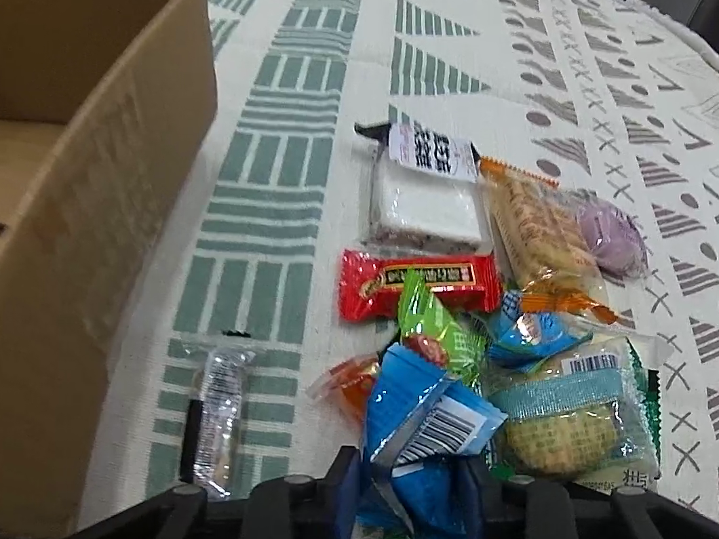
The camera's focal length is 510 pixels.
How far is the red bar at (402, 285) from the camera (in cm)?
20.5
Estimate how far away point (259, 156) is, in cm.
23.2
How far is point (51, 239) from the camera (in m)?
0.10
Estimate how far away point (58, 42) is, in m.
0.15
